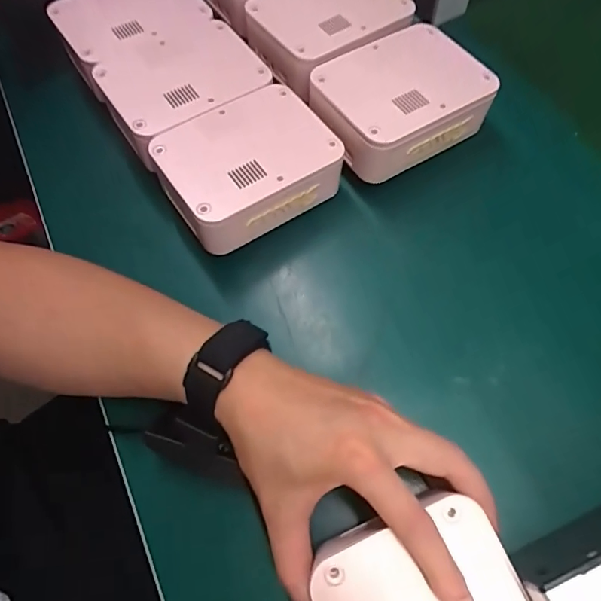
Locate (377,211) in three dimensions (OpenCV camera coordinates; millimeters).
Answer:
(67, -78, 414)

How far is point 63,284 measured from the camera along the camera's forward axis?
0.313 m

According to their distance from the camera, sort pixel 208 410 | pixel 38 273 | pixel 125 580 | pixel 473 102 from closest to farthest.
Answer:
pixel 208 410 → pixel 38 273 → pixel 473 102 → pixel 125 580

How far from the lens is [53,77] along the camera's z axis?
0.497 m

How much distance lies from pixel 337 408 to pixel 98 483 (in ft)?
0.898

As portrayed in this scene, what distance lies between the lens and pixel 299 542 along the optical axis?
25.3 cm

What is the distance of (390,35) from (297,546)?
1.275ft

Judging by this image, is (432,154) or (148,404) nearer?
(148,404)

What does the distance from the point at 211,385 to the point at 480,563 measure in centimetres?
16.9

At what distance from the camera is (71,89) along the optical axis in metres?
0.480

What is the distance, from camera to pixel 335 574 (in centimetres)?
23.7

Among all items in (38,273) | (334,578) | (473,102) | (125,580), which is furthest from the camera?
(125,580)

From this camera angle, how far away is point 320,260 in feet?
1.465

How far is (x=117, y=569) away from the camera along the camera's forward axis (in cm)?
41.1

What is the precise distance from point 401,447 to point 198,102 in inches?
11.92

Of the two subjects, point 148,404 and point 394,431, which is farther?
point 148,404

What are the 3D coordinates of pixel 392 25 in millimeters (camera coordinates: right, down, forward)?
(78, -232, 400)

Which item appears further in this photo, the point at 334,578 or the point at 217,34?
the point at 217,34

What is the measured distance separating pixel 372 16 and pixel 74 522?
505 mm

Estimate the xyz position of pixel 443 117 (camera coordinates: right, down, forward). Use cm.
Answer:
(10.6, -13.6, 35.3)

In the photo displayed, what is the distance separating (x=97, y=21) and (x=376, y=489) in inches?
17.97

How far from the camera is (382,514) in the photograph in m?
0.230

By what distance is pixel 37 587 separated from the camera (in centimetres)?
38.4
